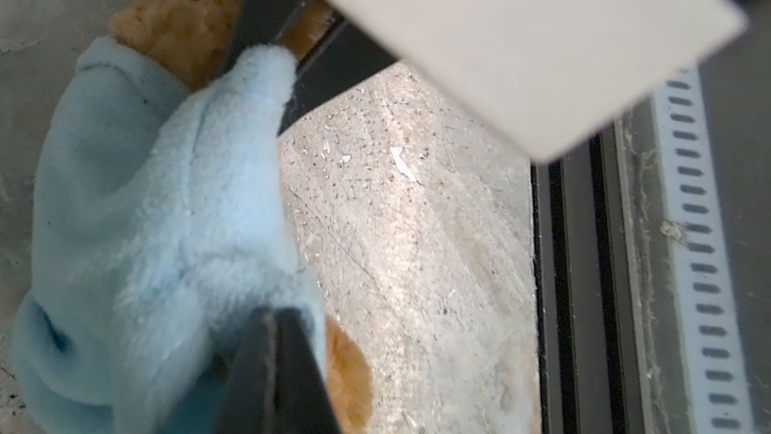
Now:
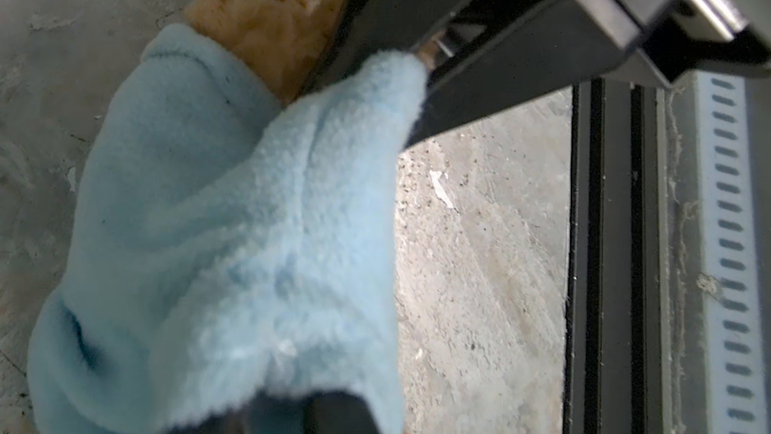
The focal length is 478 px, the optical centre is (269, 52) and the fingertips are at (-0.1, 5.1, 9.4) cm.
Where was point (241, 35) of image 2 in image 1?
[154, 39]
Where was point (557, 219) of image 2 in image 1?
[518, 182]
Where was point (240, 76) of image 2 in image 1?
[155, 76]
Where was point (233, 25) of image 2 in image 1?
[147, 31]
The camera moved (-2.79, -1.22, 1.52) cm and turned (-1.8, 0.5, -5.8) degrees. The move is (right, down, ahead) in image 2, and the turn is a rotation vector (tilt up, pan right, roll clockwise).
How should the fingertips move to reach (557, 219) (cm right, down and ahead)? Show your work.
Match in image 1: (518, 182)
Lens distortion: small
Without the rotation = (518, 182) rotated by (1.8, -0.5, 5.8) degrees = (497, 189)
Shift in x = 497 - 557 = -60 px
Pixels from centre = 497 - 269 = 228 px
Depth = (focal length × move right - pixels from centre × move ahead) / shift = (478 × (-2.79) - 228 × 1.52) / (-60) = (-1333.62 - 346.56) / (-60) = -1680.18 / (-60) = 28.0 cm
Right of the camera ≈ 16.9 cm
Down from the camera ≈ 9.1 cm
From the fingertips = (right, down, depth) - fingertips = (16.9, 9.1, 28.0) - (-0.1, 5.1, 9.4) = (17.0, 4.0, 18.6) cm
Between the fingers? no
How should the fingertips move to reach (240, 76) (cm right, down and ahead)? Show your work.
Match in image 1: (155, 76)
Lens distortion: small
Without the rotation = (155, 76) rotated by (1.8, -0.5, 5.8) degrees = (150, 49)
Shift in x = 150 - 240 = -90 px
Pixels from centre = 150 - 269 = -119 px
Depth = (focal length × move right - pixels from centre × move ahead) / shift = (478 × (-2.79) - (-119) × 1.52) / (-90) = (-1333.62 - (-180.88)) / (-90) = -1152.74 / (-90) = 12.8 cm
Right of the camera = (x - centre x) × depth / focal length = (240 - 269) × 12.8 / 478 = -0.8 cm
Down from the camera = (y - centre y) × depth / focal length = (76 - 52) × 12.8 / 478 = 0.6 cm
From the fingertips = (right, down, depth) - fingertips = (-0.8, 0.6, 12.8) - (-0.1, 5.1, 9.4) = (-0.7, -4.5, 3.4) cm
Between the fingers? no
